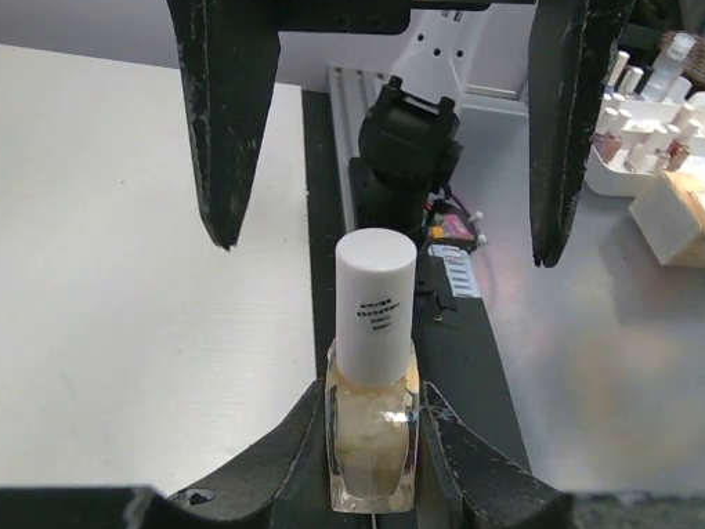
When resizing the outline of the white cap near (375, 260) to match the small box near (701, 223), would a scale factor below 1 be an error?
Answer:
yes
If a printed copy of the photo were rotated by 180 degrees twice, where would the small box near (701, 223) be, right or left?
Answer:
right
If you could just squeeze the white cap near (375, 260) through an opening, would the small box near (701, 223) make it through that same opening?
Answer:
no
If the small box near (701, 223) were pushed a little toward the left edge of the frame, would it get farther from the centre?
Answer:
no
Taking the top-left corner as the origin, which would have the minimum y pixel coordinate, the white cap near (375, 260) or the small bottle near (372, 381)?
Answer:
the white cap
